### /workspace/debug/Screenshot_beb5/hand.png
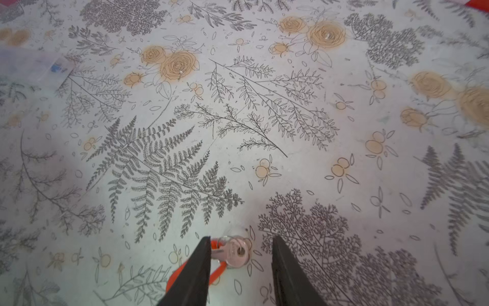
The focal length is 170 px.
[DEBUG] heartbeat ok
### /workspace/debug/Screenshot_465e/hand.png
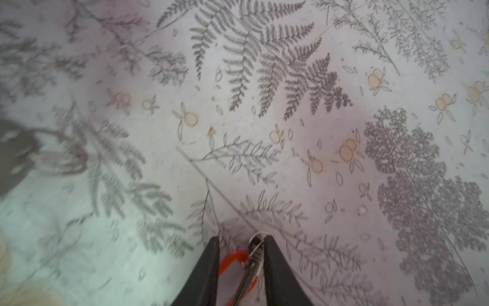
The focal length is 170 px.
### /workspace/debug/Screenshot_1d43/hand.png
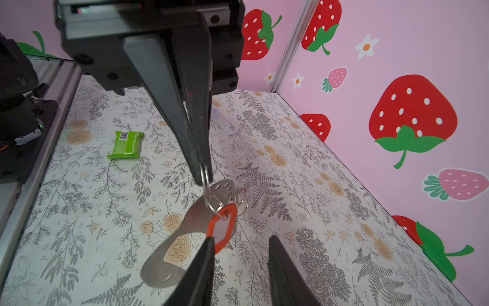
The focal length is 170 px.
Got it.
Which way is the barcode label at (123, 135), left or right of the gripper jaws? Left
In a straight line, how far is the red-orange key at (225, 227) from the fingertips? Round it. 1 in
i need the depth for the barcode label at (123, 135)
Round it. 14 in
